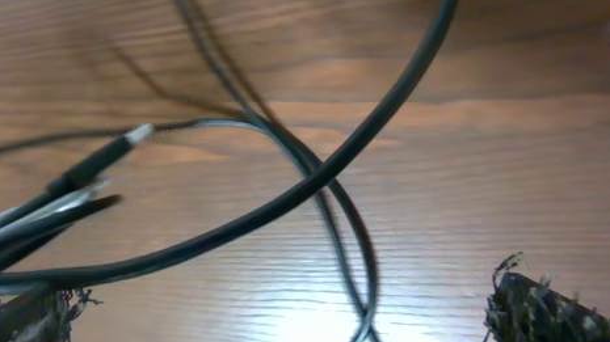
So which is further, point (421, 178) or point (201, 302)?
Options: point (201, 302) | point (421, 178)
point (201, 302)
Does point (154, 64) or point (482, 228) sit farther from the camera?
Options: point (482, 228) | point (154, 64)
point (154, 64)
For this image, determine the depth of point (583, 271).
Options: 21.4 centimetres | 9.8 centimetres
21.4 centimetres
